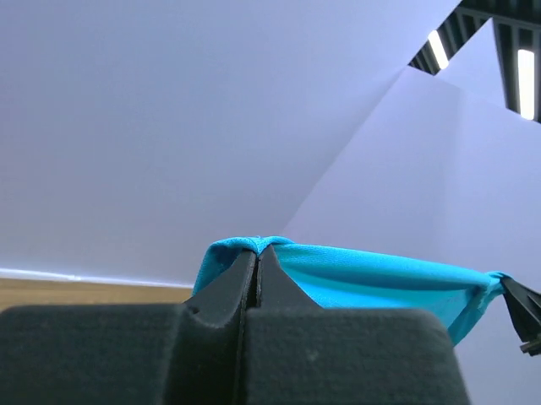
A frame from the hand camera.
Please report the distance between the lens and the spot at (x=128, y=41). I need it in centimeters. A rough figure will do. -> 57
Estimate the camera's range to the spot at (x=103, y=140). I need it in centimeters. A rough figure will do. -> 65
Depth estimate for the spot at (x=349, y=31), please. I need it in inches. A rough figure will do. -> 32
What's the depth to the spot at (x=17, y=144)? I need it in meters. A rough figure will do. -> 0.57
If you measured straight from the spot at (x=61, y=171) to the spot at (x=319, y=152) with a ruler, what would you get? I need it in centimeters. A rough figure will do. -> 68
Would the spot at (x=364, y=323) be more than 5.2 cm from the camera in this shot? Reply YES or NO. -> NO
